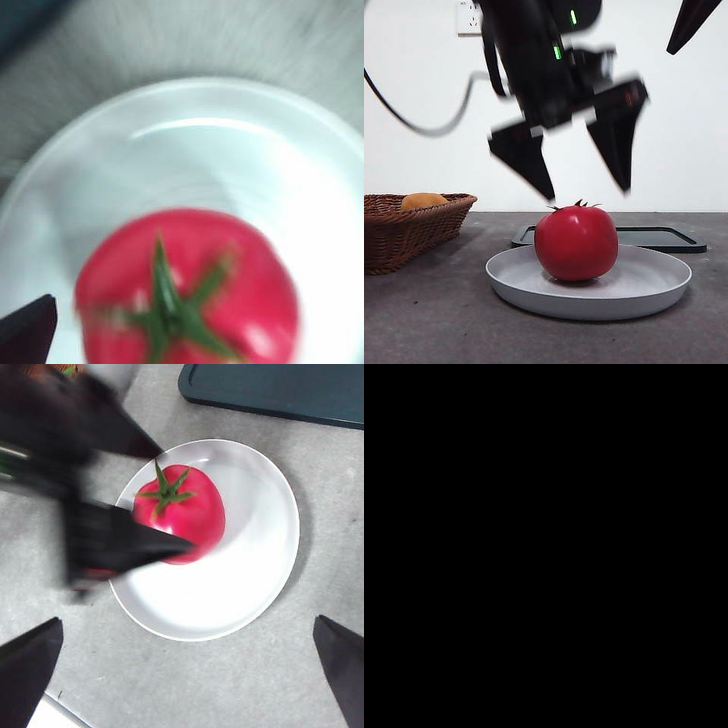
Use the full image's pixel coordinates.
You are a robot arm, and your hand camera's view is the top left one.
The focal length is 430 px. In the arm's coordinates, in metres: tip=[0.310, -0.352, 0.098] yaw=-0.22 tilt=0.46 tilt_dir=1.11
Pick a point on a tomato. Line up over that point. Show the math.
Tomato: pixel (192, 313)
Going straight down, the gripper lands at: (215, 296)
Gap right in the image ≈ -0.008 m
Gap up in the image ≈ -0.005 m
Image right, in the arm's axes = (cos(yaw), sin(yaw)) = (cos(-0.22), sin(-0.22)) = (0.976, -0.218)
Image up, in the arm's axes = (-sin(yaw), cos(yaw)) = (0.218, 0.976)
Move = gap right * image right + gap up * image up = -0.008 * (0.976, -0.218) + (-0.005) * (0.218, 0.976) = (-0.009, -0.003) m
Goal = tip + move = (0.310, -0.352) + (-0.009, -0.003) = (0.301, -0.355) m
Distance to move = sqrt((-0.009)^2 + (-0.003)^2) = 0.009 m
Lined up before moving (within 0.02 m)? 0.009 < 0.02, so yes
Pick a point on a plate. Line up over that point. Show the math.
Plate: pixel (334, 180)
Going straight down, the gripper lands at: (215, 296)
Gap right in the image ≈ 0.061 m
Gap up in the image ≈ 0.044 m
Image right, in the arm's axes = (cos(yaw), sin(yaw)) = (cos(-0.22), sin(-0.22)) = (0.976, -0.218)
Image up, in the arm's axes = (-sin(yaw), cos(yaw)) = (0.218, 0.976)
Move = gap right * image right + gap up * image up = 0.061 * (0.976, -0.218) + 0.044 * (0.218, 0.976) = (0.069, 0.030) m
Goal = tip + move = (0.310, -0.352) + (0.069, 0.030) = (0.379, -0.322) m
Distance to move = sqrt(0.069^2 + 0.030^2) = 0.075 m
Lined up before moving (within 0.02 m)? 0.075 >= 0.02, so no
